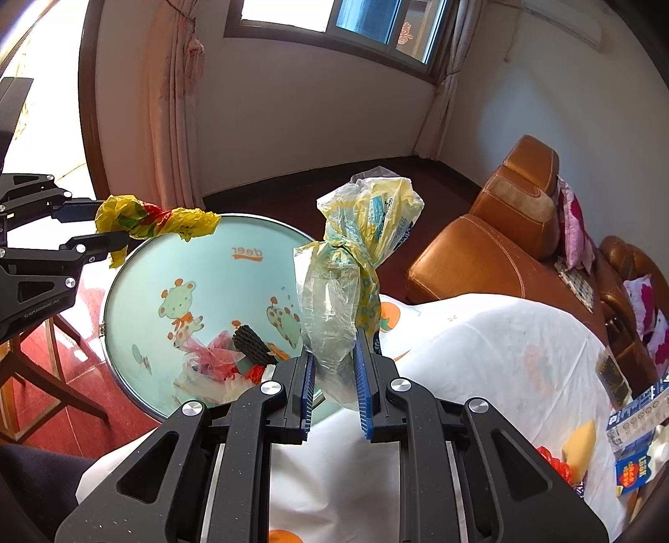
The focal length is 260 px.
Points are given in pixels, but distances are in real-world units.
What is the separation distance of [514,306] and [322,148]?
4.796 ft

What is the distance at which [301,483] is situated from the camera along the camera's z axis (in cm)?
10.6

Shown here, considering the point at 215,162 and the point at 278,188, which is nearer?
the point at 215,162

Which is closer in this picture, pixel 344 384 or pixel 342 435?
pixel 344 384

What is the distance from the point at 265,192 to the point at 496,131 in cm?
212.0

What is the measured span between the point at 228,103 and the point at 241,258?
3.120 feet

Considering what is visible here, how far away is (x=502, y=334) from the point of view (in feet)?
0.685

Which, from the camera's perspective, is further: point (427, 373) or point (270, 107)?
point (270, 107)

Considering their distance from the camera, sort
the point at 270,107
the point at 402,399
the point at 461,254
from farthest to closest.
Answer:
the point at 270,107
the point at 461,254
the point at 402,399

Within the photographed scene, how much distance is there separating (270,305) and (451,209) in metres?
1.901

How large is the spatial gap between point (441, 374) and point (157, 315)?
29.4 centimetres

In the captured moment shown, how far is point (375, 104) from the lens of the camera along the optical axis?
4.739 feet

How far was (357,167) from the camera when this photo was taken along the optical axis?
1778mm

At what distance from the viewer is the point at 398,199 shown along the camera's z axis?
151 mm

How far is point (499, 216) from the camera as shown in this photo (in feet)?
2.934

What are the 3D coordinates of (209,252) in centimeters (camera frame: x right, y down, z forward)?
(-14.1, -2.6, 27.6)

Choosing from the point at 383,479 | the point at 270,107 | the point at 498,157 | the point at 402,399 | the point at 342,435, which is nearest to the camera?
the point at 402,399

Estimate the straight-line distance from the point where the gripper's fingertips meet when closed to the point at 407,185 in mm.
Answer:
108

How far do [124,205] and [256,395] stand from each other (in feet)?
0.559

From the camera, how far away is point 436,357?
0.599ft

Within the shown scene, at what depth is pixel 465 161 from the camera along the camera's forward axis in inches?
82.96

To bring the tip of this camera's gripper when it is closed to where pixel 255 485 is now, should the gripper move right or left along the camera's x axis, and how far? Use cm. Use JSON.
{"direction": "left", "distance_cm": 1.8}

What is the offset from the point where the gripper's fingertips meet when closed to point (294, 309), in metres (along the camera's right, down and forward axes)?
(-0.048, 0.010, 0.203)

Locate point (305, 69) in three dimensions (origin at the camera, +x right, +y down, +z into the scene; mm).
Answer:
(-125, -995, 957)

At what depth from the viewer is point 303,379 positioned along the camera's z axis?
8.6cm

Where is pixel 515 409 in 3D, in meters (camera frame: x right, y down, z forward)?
(0.158, 0.116, 0.156)

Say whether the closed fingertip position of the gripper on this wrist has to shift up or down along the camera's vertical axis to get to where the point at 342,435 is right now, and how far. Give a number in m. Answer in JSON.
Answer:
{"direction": "down", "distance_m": 0.058}
